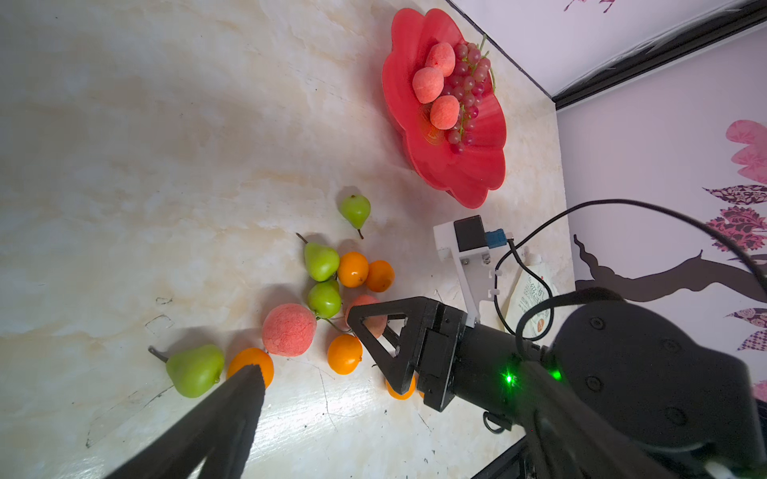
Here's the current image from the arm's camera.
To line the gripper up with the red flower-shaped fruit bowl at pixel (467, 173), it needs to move one hundred thirty millimetres to the right.
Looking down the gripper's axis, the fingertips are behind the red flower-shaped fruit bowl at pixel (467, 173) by three hundred forty-four millimetres.
